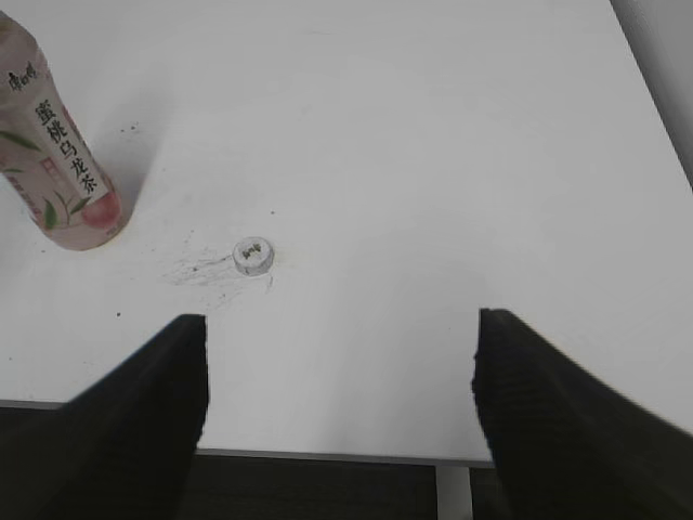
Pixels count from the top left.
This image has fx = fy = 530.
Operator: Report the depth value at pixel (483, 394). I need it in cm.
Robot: About 11.5 cm from the camera.
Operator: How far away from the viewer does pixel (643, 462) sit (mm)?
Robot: It's 66 mm away.
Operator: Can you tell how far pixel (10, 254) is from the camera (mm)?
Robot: It's about 424 mm away.
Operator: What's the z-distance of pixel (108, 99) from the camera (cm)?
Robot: It's roughly 52.8 cm from the lens.
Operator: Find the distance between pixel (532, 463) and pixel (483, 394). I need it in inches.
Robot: Looks like 0.9 in.
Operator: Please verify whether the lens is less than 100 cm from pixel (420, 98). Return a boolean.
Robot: True
